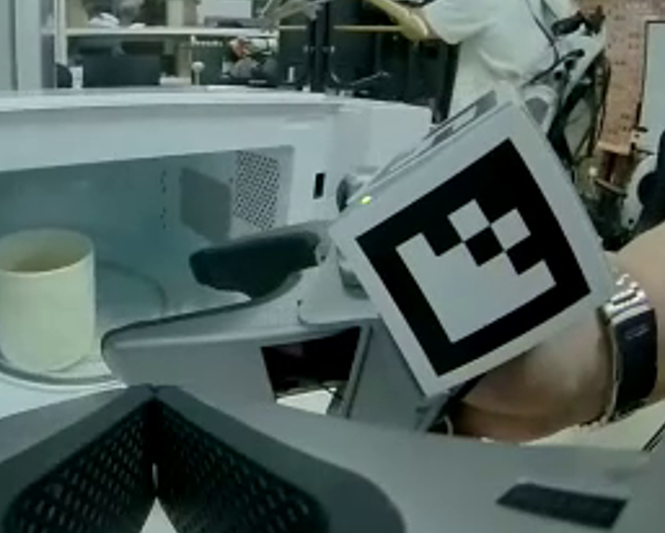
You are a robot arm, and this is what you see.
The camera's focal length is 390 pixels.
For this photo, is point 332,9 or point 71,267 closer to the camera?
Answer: point 71,267
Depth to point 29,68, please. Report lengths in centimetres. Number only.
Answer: 48.3
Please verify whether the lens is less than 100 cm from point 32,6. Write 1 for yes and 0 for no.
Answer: 1
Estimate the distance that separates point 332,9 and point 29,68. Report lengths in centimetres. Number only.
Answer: 59.7
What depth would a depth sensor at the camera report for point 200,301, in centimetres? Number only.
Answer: 37.8
